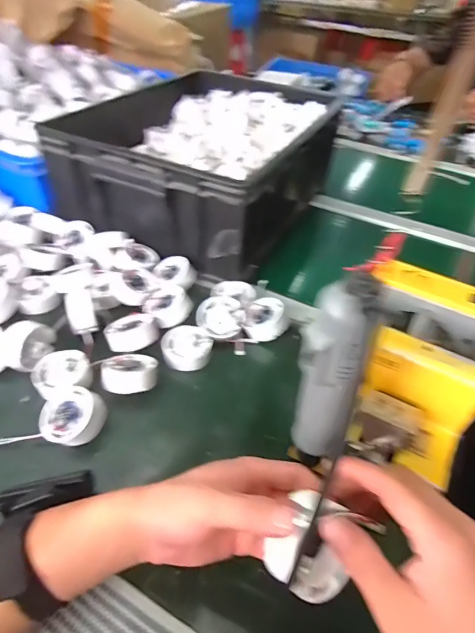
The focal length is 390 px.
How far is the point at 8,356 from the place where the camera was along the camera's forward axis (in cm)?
43.3

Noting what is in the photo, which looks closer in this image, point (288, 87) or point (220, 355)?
point (220, 355)

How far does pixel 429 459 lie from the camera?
31.9 centimetres

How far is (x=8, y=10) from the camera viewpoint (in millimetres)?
1117

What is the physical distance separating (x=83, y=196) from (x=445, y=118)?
114.0 cm

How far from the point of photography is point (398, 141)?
106.1cm

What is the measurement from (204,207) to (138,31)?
930 mm

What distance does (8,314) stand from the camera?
0.50 m

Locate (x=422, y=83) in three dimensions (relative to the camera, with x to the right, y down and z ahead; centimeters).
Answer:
(57.9, -73.2, 123.3)

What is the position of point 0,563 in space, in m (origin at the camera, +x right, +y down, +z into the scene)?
(-0.155, 0.161, 0.257)

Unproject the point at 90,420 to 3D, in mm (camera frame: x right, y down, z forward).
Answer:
(-144, 102, 385)

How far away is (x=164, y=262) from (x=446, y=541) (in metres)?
0.47

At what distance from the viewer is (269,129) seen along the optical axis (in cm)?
69.1

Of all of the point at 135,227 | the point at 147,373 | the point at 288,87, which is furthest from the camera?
the point at 288,87

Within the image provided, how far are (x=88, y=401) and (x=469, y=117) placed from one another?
1339 mm

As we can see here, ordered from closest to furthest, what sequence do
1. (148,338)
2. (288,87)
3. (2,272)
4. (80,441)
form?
(80,441), (148,338), (2,272), (288,87)

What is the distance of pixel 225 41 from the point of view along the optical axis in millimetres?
1760

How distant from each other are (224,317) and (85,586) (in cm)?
30.9

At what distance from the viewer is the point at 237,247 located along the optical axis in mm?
534

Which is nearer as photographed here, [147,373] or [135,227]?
[147,373]

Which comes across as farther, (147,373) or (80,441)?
(147,373)

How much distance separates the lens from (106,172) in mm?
539

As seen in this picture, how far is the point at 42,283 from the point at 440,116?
1.26 meters
